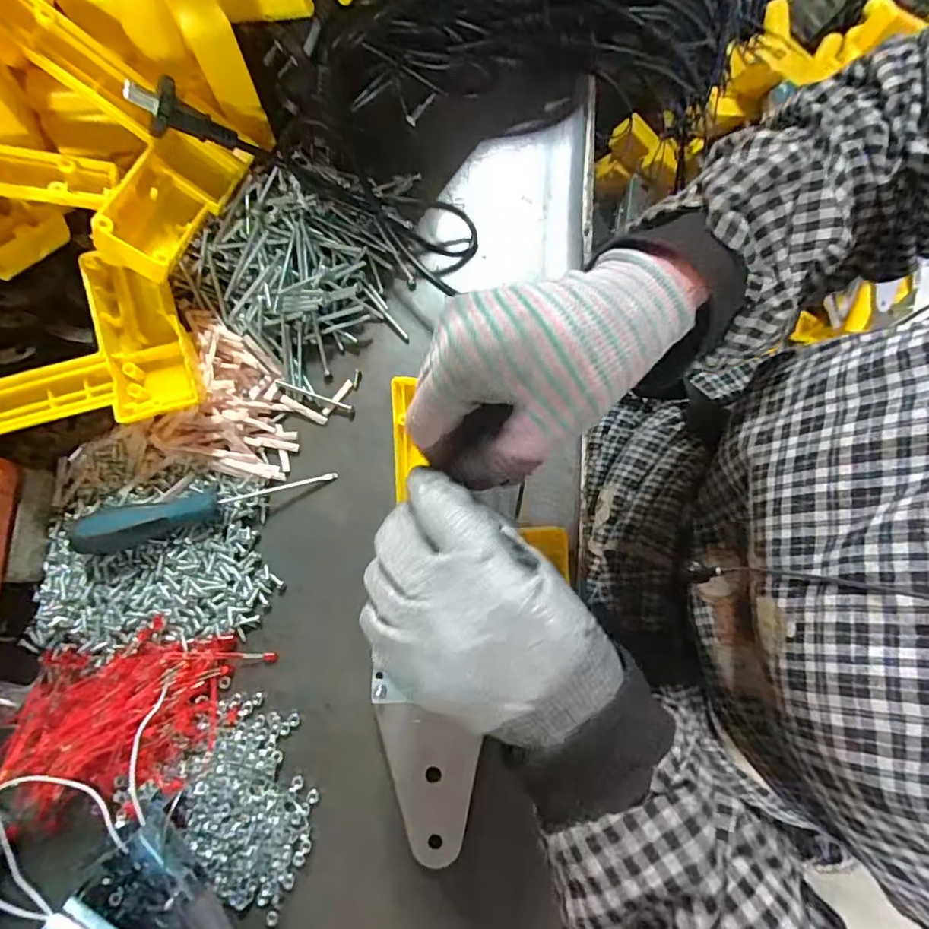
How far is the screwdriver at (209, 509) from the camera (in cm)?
34.9
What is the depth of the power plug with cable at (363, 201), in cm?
36.1
